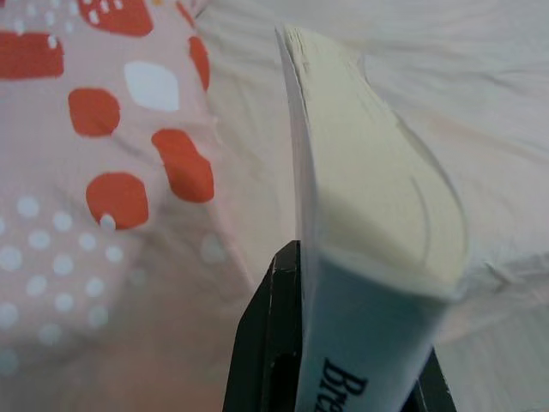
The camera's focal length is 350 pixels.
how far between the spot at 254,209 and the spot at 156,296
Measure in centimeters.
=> approx. 16.7 centimeters
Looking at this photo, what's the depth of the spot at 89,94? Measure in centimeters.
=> approx. 26.7 centimeters
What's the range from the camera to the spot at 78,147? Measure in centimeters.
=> approx. 24.9 centimeters
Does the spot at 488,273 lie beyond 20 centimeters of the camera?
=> yes
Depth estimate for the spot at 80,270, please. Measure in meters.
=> approx. 0.223 meters
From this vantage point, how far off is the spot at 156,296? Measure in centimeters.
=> approx. 23.5 centimeters
